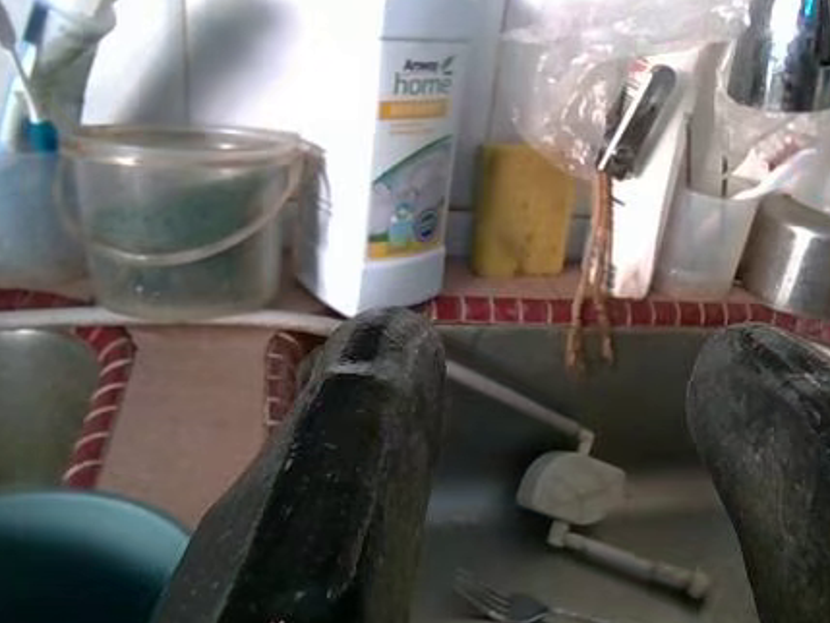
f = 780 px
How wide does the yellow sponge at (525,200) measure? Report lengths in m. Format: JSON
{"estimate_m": 0.065}
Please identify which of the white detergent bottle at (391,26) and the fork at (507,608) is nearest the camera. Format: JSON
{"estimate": "white detergent bottle"}
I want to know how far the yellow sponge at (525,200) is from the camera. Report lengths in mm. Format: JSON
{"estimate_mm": 531}
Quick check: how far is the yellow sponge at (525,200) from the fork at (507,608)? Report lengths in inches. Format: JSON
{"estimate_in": 10.4}
